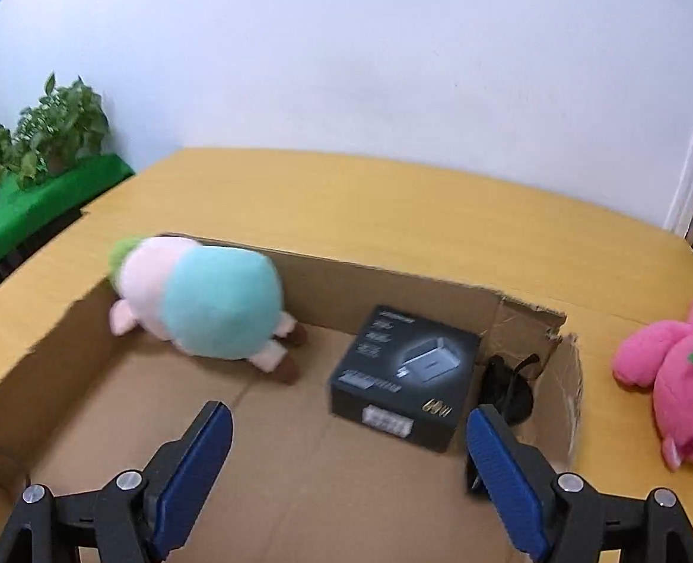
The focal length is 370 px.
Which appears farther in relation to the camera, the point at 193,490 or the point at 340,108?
the point at 340,108

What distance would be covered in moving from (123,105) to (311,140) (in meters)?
0.703

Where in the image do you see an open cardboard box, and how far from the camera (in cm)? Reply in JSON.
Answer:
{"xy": [49, 358], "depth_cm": 26.0}

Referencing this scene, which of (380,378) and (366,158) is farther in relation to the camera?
(366,158)

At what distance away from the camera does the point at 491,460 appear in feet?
0.282

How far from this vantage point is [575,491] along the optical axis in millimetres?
60

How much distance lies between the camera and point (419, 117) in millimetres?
712

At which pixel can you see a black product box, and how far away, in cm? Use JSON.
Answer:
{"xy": [408, 376], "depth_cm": 25.8}

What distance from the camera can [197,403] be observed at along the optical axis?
0.946 ft

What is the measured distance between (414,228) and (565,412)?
373 mm

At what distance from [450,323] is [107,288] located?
1.142 ft

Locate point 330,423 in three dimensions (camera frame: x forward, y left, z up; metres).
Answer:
(0.277, 0.013, -0.115)

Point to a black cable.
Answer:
[509,388]

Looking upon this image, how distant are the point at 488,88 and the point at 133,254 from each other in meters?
0.692

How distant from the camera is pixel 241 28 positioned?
69.2 centimetres

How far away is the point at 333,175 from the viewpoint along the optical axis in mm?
710

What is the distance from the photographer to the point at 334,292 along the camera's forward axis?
34.3cm

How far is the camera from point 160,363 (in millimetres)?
322

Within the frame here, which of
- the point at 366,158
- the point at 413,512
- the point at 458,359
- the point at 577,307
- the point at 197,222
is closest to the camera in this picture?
the point at 413,512

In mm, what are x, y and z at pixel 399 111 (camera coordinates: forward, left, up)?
(719, -114, 371)
